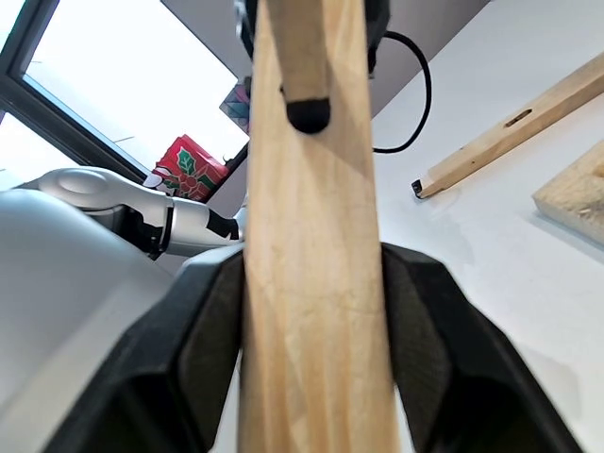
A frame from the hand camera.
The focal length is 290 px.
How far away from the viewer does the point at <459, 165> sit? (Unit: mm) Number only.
347
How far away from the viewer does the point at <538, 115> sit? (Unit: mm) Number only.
296
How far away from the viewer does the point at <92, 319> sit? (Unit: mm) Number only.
168
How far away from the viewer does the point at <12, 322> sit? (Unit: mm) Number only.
151
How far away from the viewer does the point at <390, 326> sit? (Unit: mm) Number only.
81
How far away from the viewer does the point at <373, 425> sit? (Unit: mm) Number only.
72
